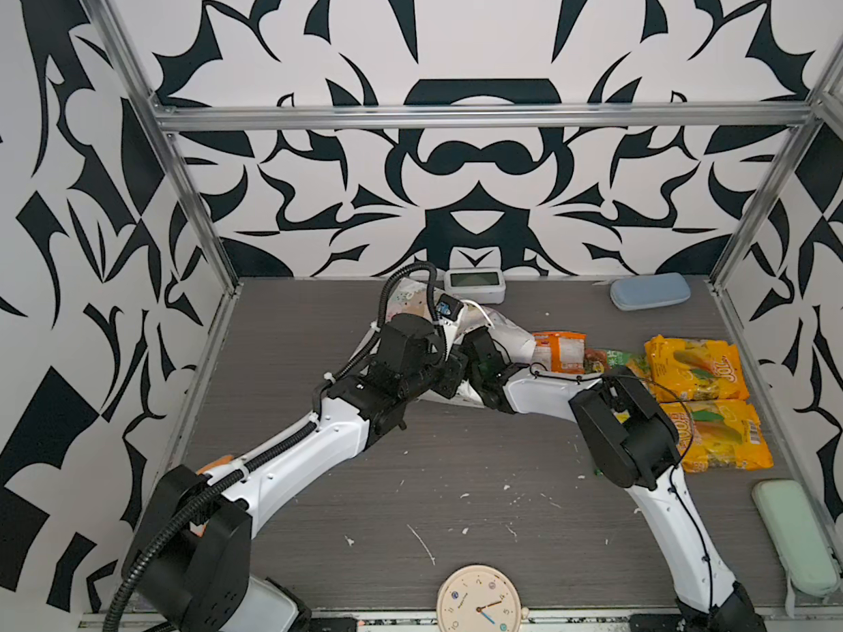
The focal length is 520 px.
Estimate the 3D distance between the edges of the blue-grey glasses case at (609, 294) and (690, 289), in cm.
18.6
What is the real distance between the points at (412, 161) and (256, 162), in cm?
31.5
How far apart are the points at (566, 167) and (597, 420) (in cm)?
62.8
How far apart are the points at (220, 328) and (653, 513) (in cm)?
100.0
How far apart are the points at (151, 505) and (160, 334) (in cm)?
65.2
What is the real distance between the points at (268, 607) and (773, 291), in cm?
108.9
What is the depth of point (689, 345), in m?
1.043
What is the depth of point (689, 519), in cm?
64.2
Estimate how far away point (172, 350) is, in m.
1.027
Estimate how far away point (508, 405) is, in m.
0.815
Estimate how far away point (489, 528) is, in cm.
87.0
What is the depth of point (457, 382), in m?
0.752
